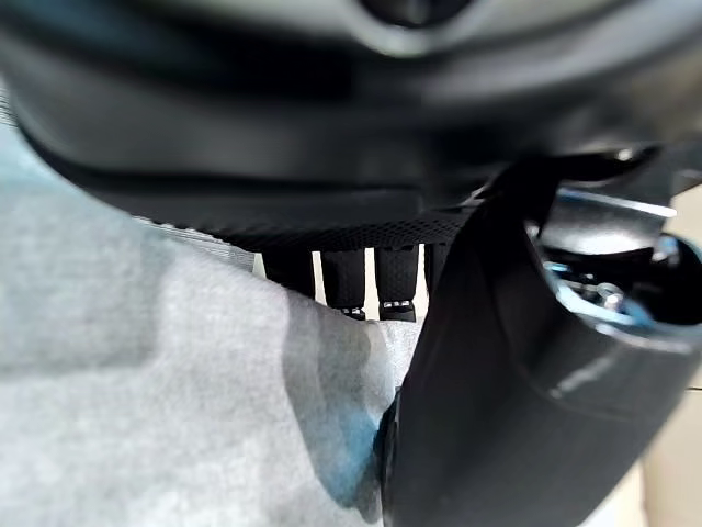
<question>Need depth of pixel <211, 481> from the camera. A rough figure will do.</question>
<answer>6cm</answer>
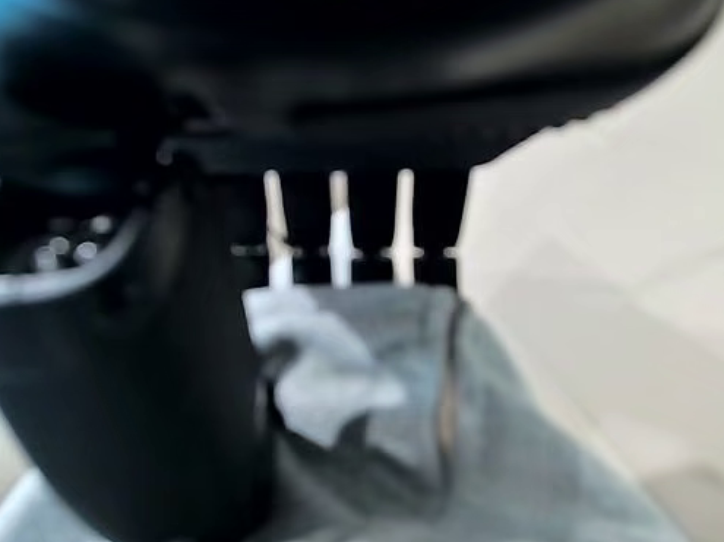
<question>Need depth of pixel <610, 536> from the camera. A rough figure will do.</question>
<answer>9cm</answer>
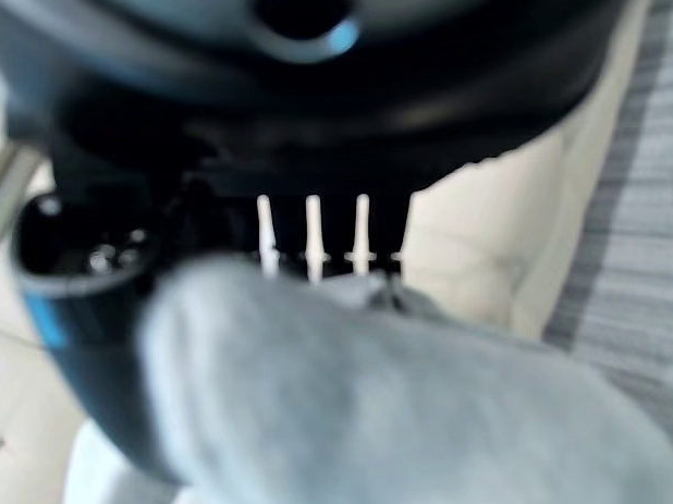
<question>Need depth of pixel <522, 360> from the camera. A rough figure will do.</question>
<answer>8cm</answer>
